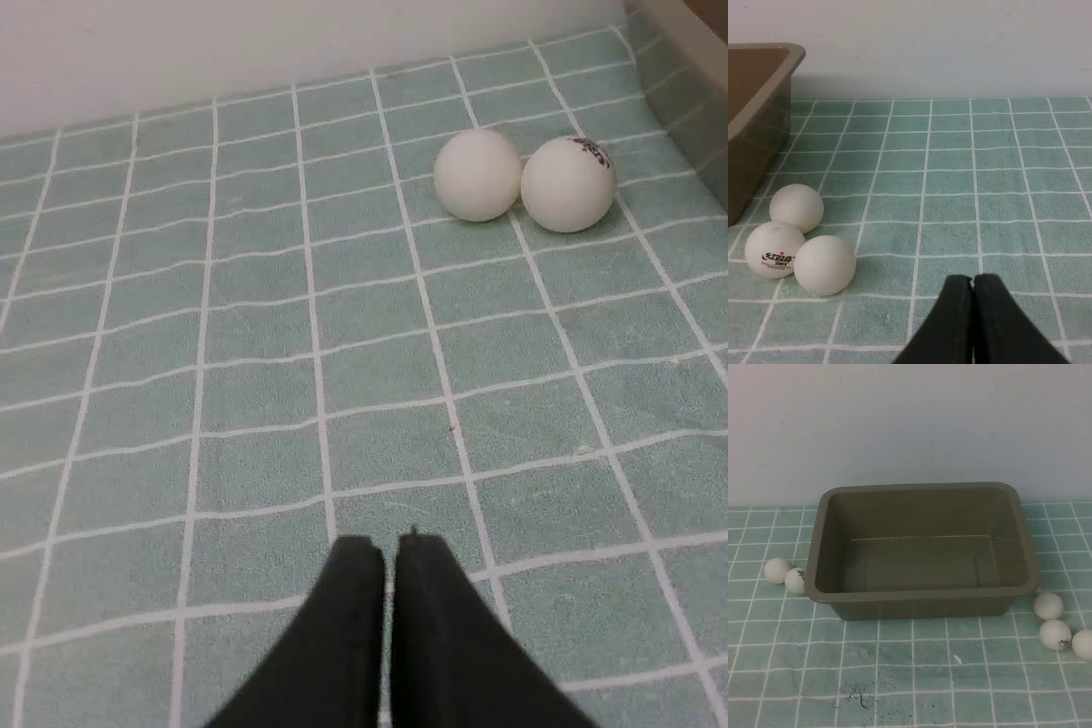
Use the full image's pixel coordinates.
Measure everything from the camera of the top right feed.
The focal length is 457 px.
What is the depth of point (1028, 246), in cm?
34.7
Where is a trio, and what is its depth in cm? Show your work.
Position in the image: (774, 250)
Opposite edges: (769, 221), (854, 274)
Size in pixels = sqrt((854 - 769)**2 + (274 - 221)**2) = 100 px
Actual size ~ 7.2 cm
Depth = focal length * actual size / size in pixels = 457 * 7.2 / 100 = 32.9 cm
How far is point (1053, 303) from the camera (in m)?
0.302
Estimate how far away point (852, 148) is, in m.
0.474
